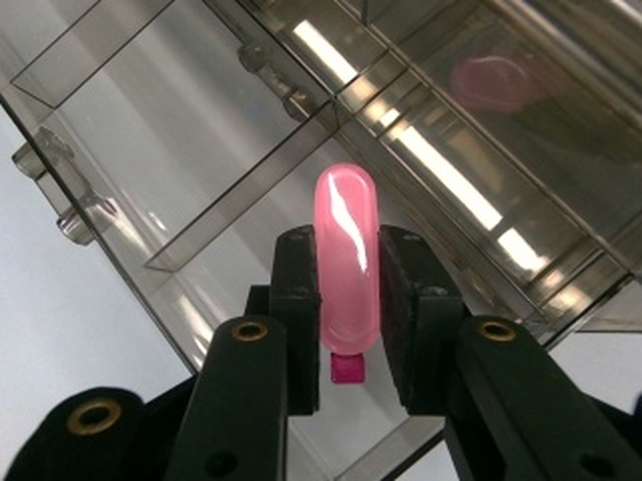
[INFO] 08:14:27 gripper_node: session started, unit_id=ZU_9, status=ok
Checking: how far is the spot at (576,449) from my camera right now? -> 4.9 cm
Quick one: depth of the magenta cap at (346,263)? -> 8.8 cm
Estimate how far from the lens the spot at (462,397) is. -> 7.3 cm
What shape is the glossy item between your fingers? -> Elongated with rounded ends
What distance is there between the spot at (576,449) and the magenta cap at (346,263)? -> 4.9 cm
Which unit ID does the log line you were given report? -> ZU_9
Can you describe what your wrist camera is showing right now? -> My two black gripper fingers are on either side of a glossy pink object with a small magenta piece at one end. Behind it is a clear plastic container with dividers and metallic hinges, resting on a pale surface. Another pinkish shape is dimly visible through the plastic at the upper right.
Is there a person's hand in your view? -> No, there isn't.
